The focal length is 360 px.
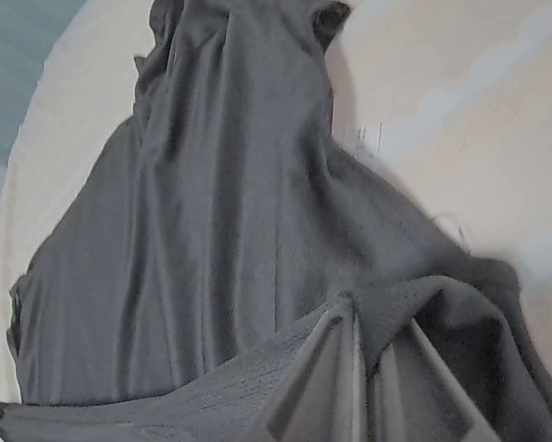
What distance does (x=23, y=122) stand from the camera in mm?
1081

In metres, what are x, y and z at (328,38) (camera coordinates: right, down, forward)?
(0.027, -0.103, 0.186)

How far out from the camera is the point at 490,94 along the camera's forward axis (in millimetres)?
124

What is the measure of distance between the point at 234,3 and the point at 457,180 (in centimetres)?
23.1

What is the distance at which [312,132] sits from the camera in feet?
0.563

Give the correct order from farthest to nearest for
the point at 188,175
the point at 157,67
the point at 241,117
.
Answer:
the point at 157,67
the point at 188,175
the point at 241,117

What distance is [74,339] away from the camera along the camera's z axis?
33.6cm

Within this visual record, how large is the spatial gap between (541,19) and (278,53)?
0.513 ft

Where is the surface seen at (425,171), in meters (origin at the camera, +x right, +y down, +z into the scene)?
(0.062, -0.019, 0.140)

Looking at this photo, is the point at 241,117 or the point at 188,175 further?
the point at 188,175

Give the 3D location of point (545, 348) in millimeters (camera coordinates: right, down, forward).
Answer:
(84, 47, 98)

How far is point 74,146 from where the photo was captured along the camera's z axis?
1.644 feet

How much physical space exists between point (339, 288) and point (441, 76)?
104 mm

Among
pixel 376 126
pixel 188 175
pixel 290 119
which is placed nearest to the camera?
pixel 376 126

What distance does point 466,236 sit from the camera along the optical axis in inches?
4.91

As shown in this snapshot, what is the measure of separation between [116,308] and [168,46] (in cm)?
23.5

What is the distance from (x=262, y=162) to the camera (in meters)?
0.202

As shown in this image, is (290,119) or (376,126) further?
(290,119)

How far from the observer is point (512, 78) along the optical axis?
0.118 m

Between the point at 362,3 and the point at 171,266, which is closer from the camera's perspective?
the point at 362,3

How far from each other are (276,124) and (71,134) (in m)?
0.471

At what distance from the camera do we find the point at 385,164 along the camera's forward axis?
0.503 feet

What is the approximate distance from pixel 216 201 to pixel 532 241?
16.4 cm
